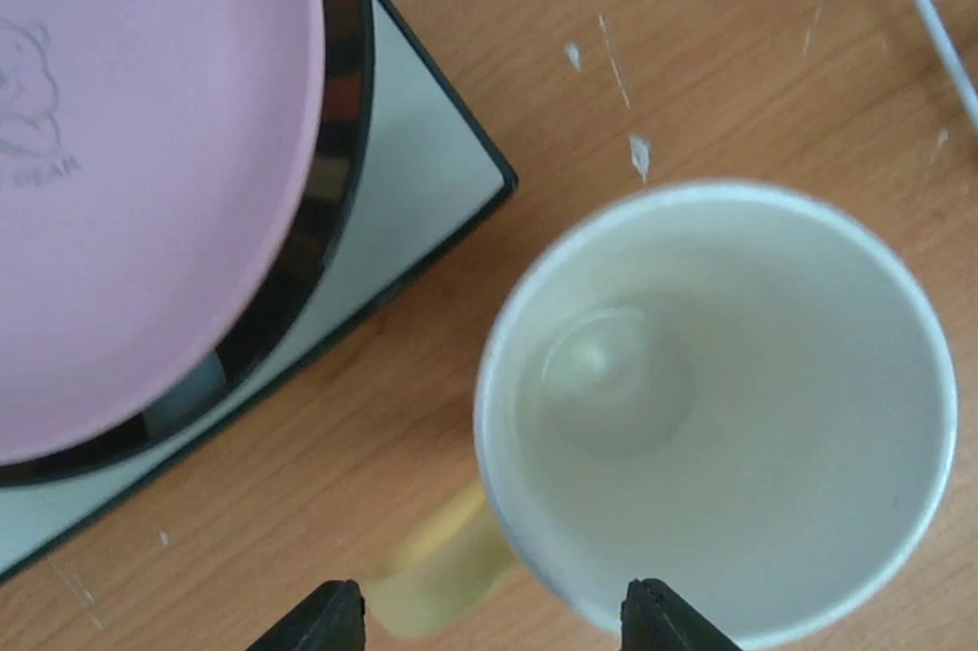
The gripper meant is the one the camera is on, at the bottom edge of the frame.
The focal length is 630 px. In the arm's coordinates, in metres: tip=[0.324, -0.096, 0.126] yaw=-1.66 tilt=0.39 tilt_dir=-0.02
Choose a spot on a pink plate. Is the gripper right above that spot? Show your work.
Pink plate: at (144, 129)
Going straight down, the gripper lands at: (495, 549)
Offset right in the image: about -0.096 m
Offset up in the image: about 0.102 m
Image right, in the arm's axes = (cos(yaw), sin(yaw)) = (cos(-1.66), sin(-1.66)) = (-0.089, -0.996)
Image up, in the arm's axes = (-sin(yaw), cos(yaw)) = (0.996, -0.089)
Move = offset right * image right + offset up * image up = -0.096 * (-0.089, -0.996) + 0.102 * (0.996, -0.089) = (0.110, 0.087) m
Target = tip + move = (0.324, -0.096) + (0.110, 0.087) = (0.434, -0.009) m
Distance to move = sqrt(0.110^2 + 0.087^2) = 0.140 m
Lined up (within 0.02 m)? 0.140 >= 0.02, so no
